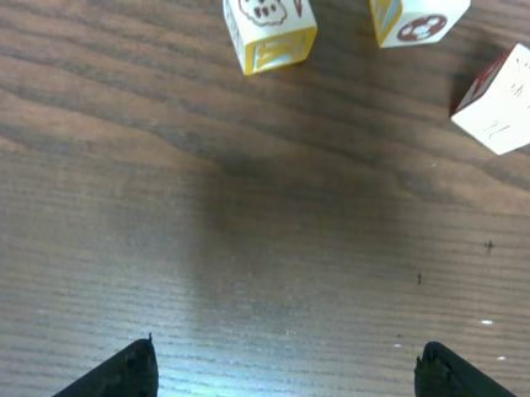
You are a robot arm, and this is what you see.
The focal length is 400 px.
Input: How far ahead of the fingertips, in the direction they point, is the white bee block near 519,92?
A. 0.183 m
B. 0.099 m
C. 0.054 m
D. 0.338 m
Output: B
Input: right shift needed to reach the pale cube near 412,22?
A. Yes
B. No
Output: A
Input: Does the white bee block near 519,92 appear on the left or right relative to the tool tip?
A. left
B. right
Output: B
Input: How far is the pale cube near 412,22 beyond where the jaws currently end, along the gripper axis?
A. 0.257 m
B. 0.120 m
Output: B
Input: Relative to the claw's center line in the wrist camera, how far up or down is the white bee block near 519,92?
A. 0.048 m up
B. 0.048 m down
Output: A
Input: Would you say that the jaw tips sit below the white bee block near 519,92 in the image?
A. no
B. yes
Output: B
